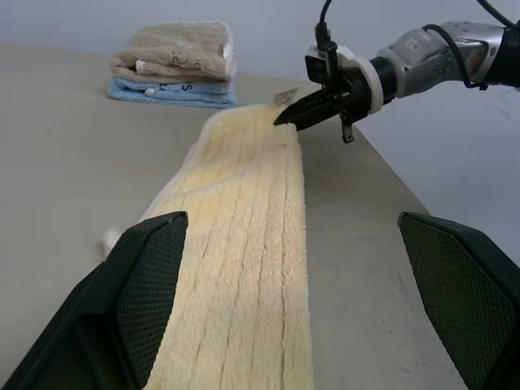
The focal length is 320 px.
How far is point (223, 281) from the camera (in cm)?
17.3
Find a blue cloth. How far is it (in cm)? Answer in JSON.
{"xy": [217, 95], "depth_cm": 41.1}
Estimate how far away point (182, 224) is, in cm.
9.9
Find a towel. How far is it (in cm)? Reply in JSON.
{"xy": [168, 53], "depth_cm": 36.9}
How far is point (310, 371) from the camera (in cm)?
14.0
